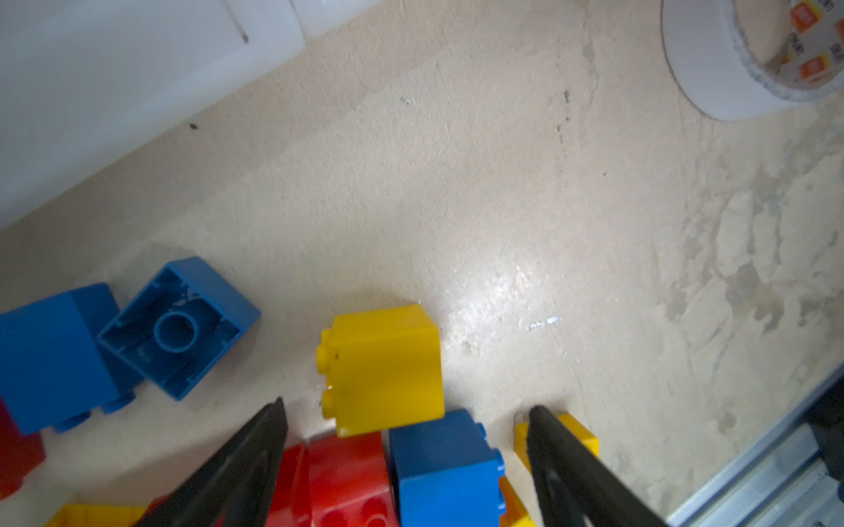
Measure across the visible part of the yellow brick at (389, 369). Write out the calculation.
Physical span ≈ 4.1 cm
Opposite edges: (325, 378), (441, 362)
Apparent span = √((441 - 325)² + (378 - 362)²) = 117 px
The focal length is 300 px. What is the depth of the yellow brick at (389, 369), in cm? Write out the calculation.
Distance from the camera = focal length × physical span / apparent span = 300 × 4.1 / 117 = 10.5 cm
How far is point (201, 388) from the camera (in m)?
0.12
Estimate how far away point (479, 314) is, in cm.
14.2
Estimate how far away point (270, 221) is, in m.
0.12
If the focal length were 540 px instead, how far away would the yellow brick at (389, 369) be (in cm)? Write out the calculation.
Distance from the camera = focal length × physical span / apparent span = 540 × 4.1 / 117 = 18.9 cm
